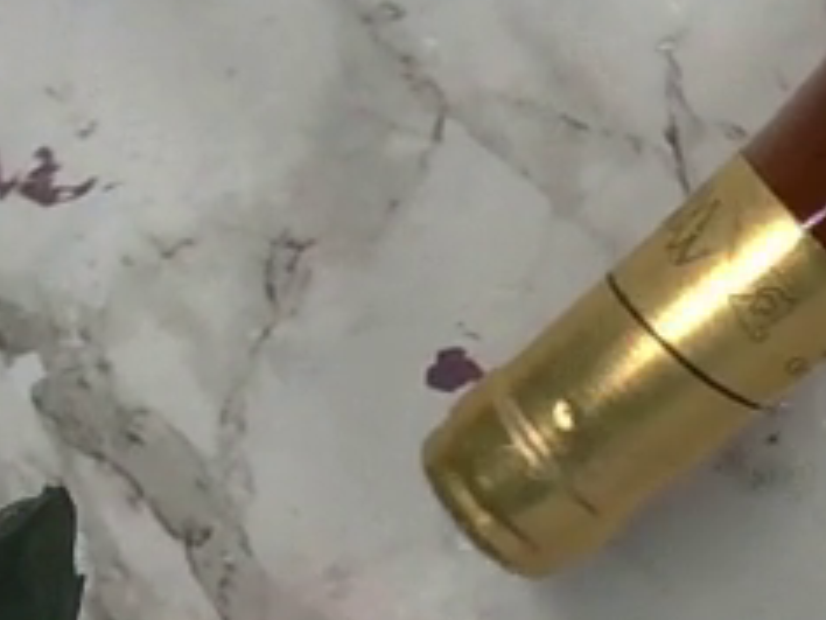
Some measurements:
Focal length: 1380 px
To move the gold cap near (729, 302) toward the middle of the image, do I slide it right or left?
left
To centre the gold cap near (729, 302) in view, should the wrist camera pan left or right?
right
